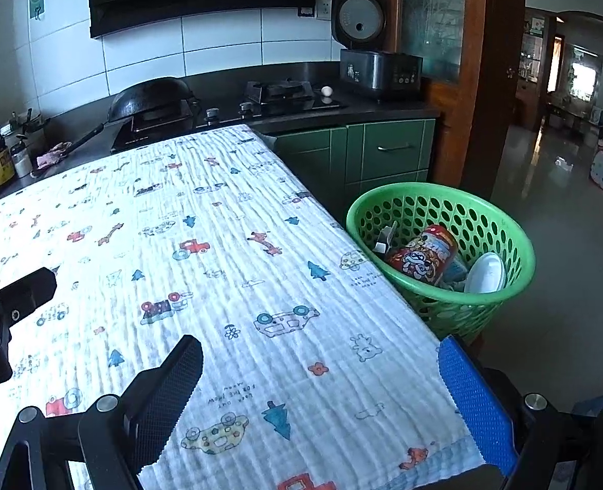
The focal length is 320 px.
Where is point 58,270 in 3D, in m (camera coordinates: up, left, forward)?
(-0.032, 0.322, 0.328)

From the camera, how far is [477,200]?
46.8cm

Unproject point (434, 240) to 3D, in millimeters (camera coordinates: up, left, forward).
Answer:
(6, -173, 388)

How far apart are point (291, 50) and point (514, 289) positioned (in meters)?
1.315

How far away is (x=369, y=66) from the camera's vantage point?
1.000 m

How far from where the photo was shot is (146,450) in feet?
0.205

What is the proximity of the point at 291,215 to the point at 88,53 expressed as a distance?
1191mm

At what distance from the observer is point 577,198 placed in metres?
2.157

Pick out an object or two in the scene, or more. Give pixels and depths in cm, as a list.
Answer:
- red printed can (422, 254): 37.9 cm
- green perforated basket (499, 231): 43.4 cm

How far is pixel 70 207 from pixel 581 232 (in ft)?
9.344

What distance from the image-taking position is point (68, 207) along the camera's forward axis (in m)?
0.471

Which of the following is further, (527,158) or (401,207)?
(527,158)

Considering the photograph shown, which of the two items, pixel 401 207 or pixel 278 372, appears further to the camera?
pixel 401 207

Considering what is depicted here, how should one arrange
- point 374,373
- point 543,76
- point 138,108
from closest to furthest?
1. point 374,373
2. point 138,108
3. point 543,76

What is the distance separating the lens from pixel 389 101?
3.503ft

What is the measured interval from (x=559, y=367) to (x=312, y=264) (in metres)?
1.333

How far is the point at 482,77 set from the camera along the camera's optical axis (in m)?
0.858

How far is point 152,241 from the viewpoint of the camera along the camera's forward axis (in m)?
0.369
